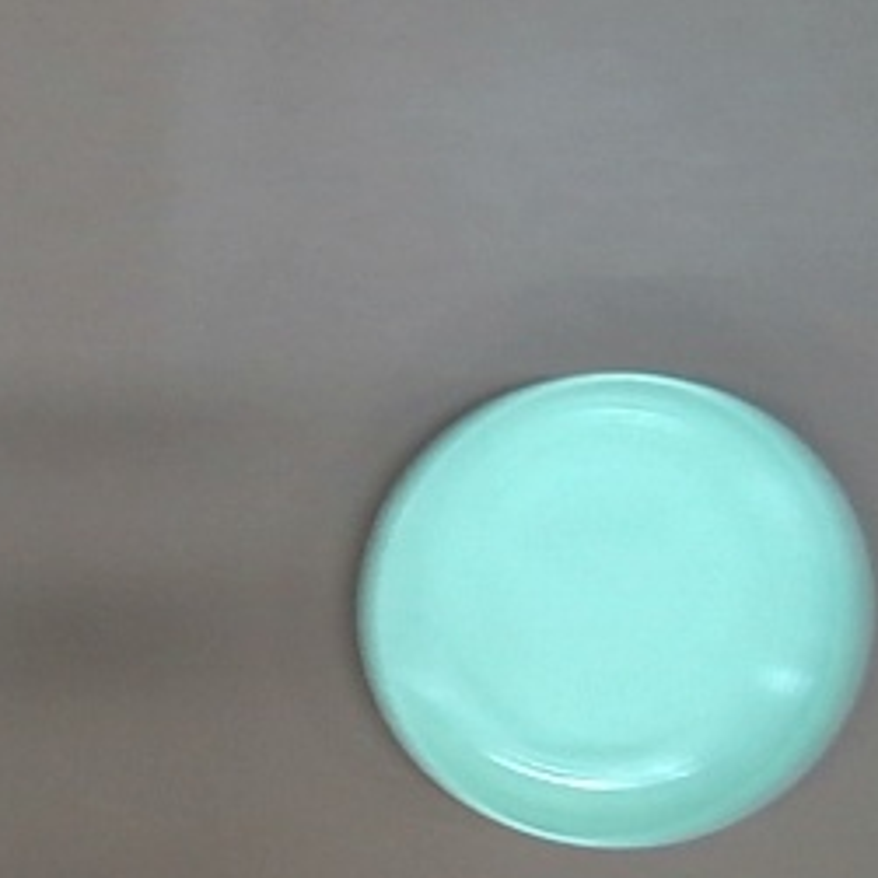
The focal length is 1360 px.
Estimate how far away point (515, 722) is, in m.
0.57
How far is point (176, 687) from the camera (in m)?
0.59
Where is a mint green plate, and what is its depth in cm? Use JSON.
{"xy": [613, 613], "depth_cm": 56.6}
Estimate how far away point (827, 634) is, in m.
0.55
